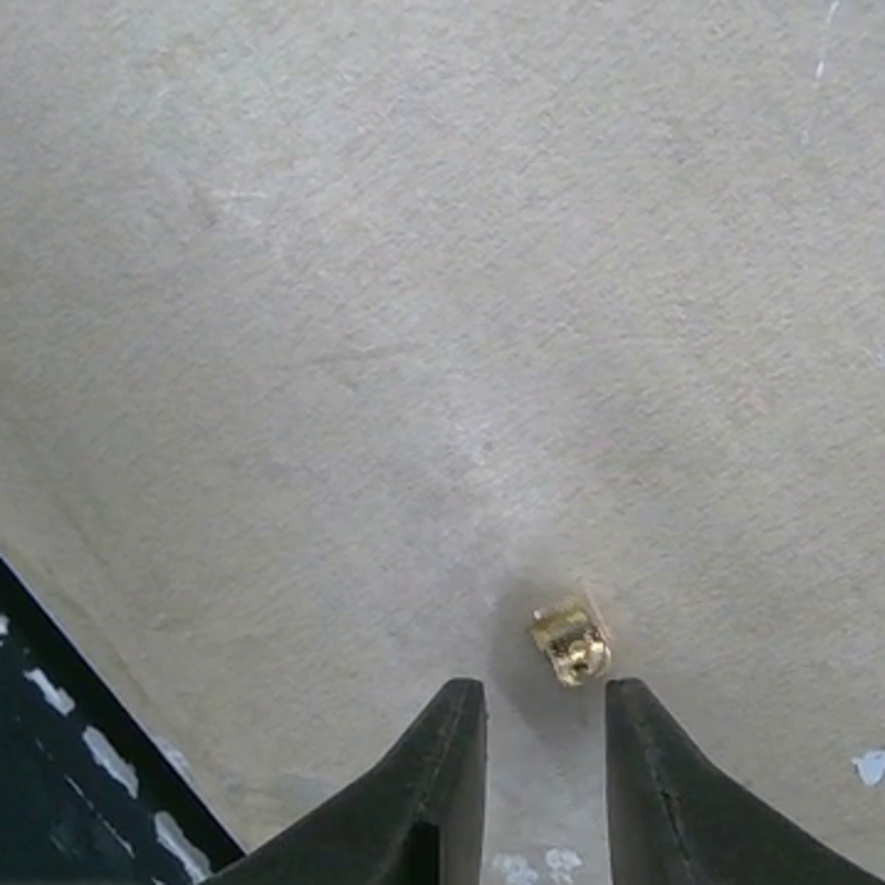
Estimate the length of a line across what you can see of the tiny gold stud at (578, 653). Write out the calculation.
Physical size ≈ 1.2 cm
Edges: (554, 606), (592, 681)
Size in the image = √((592 - 554)² + (681 - 606)²) = 84 px
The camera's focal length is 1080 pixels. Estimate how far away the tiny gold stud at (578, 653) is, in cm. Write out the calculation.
Distance from the camera = focal length × physical size / size in the image = 1080 × 1.2 / 84 = 15.4 cm
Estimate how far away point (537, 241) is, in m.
0.142
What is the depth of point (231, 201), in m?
0.146
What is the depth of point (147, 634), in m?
0.171
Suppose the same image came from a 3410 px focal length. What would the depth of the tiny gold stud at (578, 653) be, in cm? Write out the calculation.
Distance from the camera = focal length × physical size / size in the image = 3410 × 1.2 / 84 = 48.7 cm
